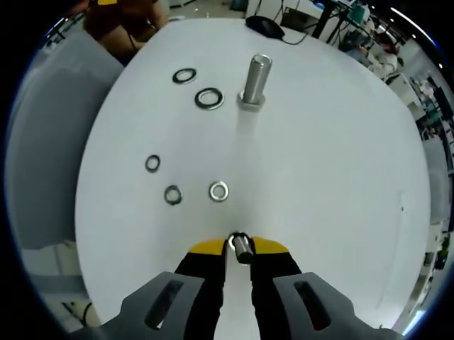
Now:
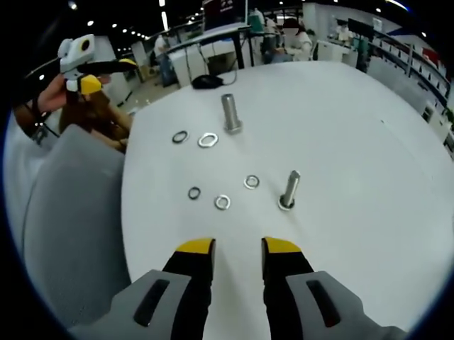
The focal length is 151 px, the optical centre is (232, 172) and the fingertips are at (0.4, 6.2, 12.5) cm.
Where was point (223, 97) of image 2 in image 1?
[257, 60]
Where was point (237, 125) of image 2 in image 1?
[256, 101]
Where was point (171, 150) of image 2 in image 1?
[165, 88]
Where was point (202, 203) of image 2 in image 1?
[155, 183]
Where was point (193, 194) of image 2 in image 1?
[152, 165]
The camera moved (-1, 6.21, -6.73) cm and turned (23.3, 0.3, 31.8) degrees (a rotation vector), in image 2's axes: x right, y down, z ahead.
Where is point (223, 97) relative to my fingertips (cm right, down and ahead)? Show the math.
Same point in image 1: (257, 60)
Lens distortion: too large to triangulate
Depth ~ 20.3 cm
Right of the camera ~ -1.3 cm
Down from the camera ~ -11.2 cm
Offset = (right, down, depth) - fingertips = (-1.3, -11.2, 20.3) - (0.4, 6.2, 12.5) = (-1.7, -17.4, 7.8) cm
Between the fingers? no
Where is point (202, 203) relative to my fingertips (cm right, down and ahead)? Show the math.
Same point in image 1: (155, 183)
Lens distortion: small
Without the rotation = (155, 183) rotated by (-23.3, -0.3, -31.8) degrees = (179, 297)
Shift in y = 297 - 203 = 94 px
Pixels from centre = 297 - 172 = 125 px
Depth = (focal length * move down - pixels from centre * move ahead) / shift = (151 * 6.21 - 125 * (-6.73)) / 94 = (937.71 - (-841.25)) / 94 = 1778.96 / 94 = 18.9 cm
Right of the camera ~ -3.9 cm
Down from the camera ~ 4.0 cm
Offset = (right, down, depth) - fingertips = (-3.9, 4.0, 18.9) - (0.4, 6.2, 12.5) = (-4.3, -2.2, 6.4) cm
Between the fingers? no
